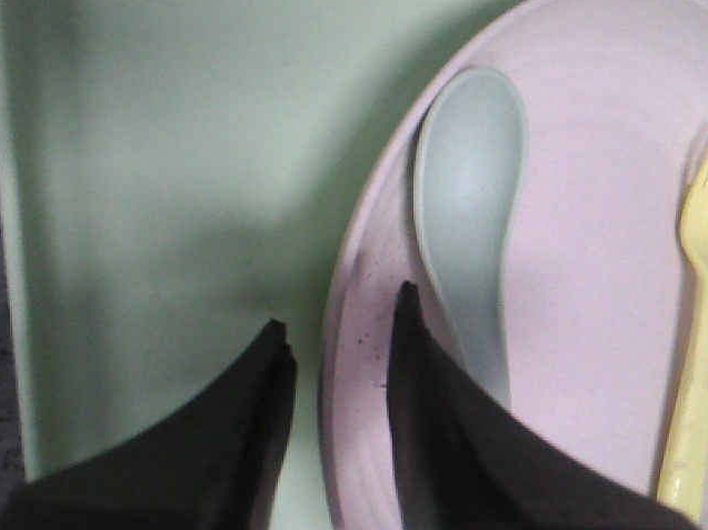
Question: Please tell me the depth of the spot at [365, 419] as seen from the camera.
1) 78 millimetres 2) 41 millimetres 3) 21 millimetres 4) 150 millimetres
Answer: 4)

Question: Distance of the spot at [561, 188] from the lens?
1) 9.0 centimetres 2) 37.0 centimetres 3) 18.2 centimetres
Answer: 3)

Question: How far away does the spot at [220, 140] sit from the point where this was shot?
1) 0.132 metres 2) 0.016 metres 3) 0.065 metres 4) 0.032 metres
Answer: 1)

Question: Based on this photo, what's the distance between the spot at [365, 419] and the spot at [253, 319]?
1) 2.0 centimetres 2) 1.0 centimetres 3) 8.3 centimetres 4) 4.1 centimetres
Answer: 4)

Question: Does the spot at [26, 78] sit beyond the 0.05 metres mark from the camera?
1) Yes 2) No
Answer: 1)

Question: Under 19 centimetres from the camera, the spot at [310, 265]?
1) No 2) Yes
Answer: 2)

